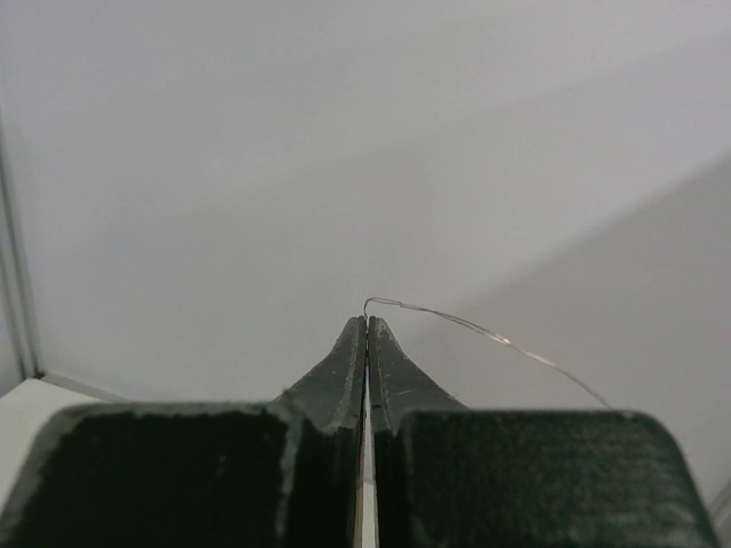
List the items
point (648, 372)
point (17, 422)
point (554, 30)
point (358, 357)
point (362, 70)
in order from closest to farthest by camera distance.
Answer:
point (358, 357), point (554, 30), point (362, 70), point (648, 372), point (17, 422)

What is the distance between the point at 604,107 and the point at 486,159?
5.35 inches

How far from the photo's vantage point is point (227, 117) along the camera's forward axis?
578mm

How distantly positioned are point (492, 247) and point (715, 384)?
1.154ft

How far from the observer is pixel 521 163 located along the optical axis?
1.728 feet

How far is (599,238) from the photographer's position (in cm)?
54.2

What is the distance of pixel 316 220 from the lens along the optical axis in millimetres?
610

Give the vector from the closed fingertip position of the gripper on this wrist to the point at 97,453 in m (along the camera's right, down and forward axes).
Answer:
(-0.018, -0.004, -0.118)

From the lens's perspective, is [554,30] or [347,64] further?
[347,64]

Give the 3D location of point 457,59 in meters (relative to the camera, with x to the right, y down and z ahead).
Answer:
(0.097, -0.243, 0.497)

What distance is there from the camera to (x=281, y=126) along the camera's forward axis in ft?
1.862

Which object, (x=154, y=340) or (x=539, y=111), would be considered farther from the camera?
(x=154, y=340)

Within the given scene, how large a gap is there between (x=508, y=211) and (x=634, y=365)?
27.8 cm

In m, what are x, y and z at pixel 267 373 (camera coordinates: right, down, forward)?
(-0.170, 0.160, 0.738)

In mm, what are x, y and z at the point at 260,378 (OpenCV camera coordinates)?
(-183, 170, 745)

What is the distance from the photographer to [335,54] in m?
0.521

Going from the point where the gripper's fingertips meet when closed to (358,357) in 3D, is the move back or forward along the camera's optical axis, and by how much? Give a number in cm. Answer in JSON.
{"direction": "back", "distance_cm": 4.5}

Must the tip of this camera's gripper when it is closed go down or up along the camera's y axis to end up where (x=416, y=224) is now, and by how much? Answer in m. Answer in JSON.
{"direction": "up", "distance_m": 0.085}

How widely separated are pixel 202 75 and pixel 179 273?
0.968ft

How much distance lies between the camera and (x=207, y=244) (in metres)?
0.662

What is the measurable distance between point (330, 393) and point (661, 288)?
1.953 ft

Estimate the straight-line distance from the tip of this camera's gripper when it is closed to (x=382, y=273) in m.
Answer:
0.473

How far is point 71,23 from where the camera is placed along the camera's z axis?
22.49 inches

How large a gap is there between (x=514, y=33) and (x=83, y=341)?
84.2 centimetres

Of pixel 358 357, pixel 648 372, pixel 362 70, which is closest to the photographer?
pixel 358 357

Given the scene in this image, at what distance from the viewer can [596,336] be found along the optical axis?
0.593 metres

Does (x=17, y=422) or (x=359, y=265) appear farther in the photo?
(x=17, y=422)
